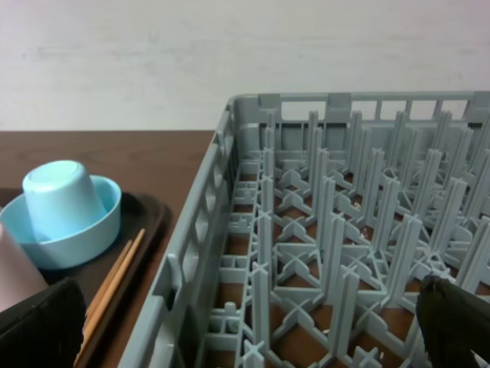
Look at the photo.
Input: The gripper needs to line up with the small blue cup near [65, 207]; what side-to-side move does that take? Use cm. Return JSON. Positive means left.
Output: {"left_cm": 16.4}
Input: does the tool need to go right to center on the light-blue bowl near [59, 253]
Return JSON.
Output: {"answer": false}
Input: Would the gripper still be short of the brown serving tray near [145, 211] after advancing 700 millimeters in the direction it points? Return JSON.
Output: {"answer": false}
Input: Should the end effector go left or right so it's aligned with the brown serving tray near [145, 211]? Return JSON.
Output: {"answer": "left"}
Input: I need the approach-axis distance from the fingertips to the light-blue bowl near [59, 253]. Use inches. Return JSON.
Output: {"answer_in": 7.5}
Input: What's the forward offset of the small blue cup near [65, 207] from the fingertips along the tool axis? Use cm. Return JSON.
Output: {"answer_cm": 20.0}
